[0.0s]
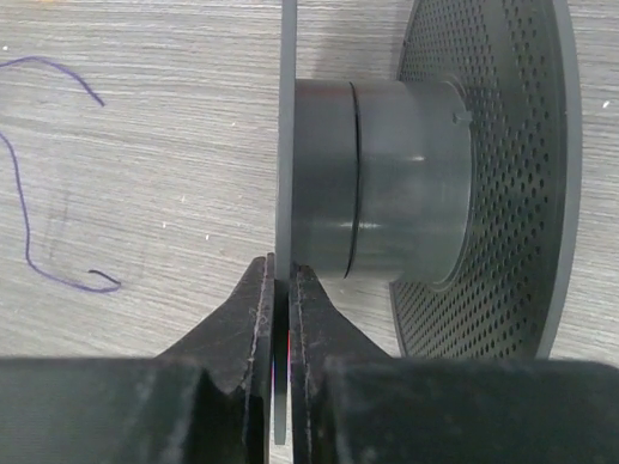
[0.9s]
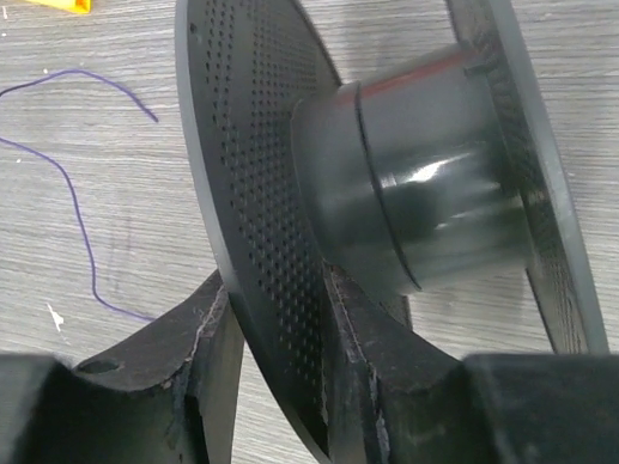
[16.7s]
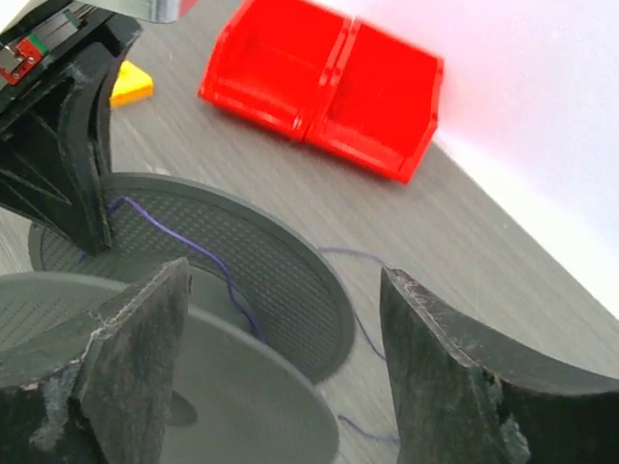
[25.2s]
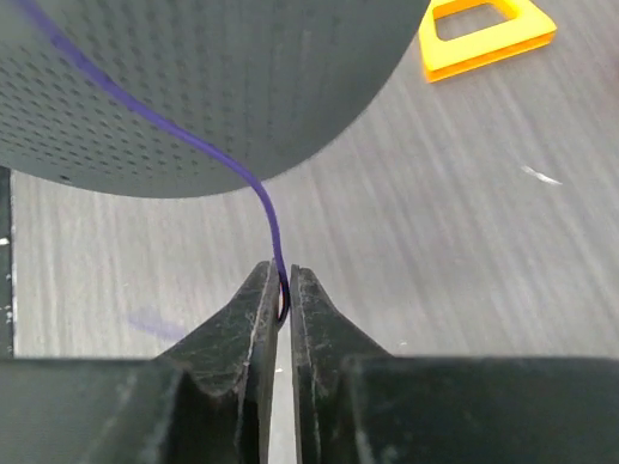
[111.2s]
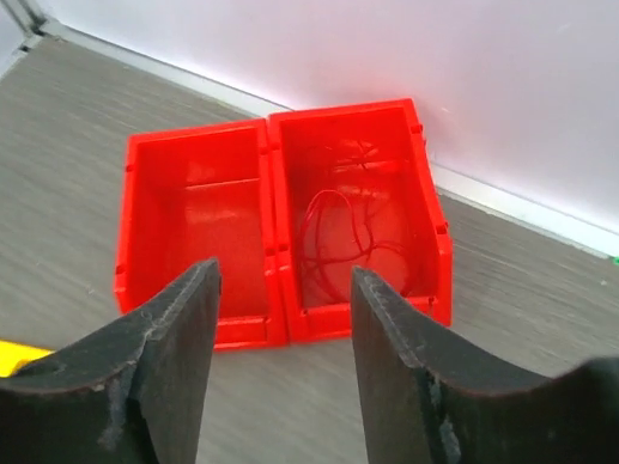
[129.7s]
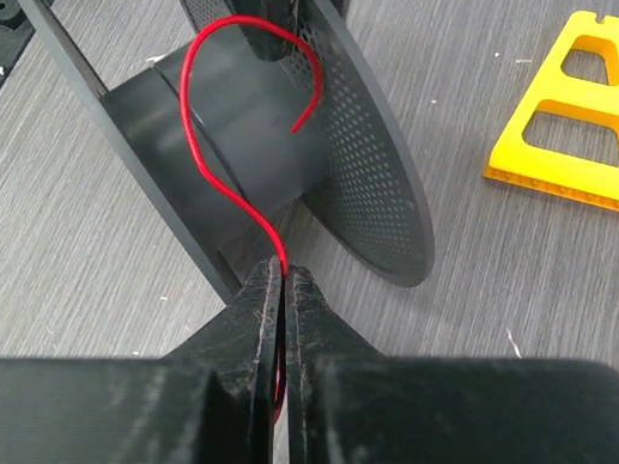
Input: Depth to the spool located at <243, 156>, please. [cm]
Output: 18.1 cm
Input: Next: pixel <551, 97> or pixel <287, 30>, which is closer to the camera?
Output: pixel <287, 30>
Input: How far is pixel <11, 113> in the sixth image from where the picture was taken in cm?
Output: 34.6 cm
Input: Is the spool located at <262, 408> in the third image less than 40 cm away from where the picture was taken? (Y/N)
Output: Y
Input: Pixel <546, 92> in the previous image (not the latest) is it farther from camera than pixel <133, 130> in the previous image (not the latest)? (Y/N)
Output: N
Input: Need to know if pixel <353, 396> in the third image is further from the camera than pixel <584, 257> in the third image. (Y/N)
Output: N
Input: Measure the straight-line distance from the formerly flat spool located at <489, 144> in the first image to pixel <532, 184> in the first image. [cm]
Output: 3.0 cm
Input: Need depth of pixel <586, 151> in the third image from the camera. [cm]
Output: 55.2 cm
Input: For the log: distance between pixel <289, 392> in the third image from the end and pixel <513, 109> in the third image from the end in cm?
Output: 24.8 cm
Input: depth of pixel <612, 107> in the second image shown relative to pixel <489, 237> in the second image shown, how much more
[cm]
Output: 9.7 cm
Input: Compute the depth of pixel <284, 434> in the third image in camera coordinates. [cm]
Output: 25.8 cm
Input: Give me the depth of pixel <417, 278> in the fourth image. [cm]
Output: 33.4 cm
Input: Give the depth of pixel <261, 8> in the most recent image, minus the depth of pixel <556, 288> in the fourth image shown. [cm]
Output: -18.7 cm
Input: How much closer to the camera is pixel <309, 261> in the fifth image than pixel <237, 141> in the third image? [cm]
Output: 10.6 cm
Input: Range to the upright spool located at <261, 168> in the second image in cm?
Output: 13.7 cm
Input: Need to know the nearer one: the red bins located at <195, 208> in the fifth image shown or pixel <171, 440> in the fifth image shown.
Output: pixel <171, 440> in the fifth image shown
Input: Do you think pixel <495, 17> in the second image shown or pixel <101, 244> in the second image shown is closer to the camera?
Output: pixel <495, 17> in the second image shown
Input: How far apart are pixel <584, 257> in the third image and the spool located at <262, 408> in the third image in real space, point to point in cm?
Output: 47.8 cm
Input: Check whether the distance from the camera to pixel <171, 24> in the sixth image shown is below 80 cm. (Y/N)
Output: Y
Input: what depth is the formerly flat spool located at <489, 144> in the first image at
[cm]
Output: 16.9 cm
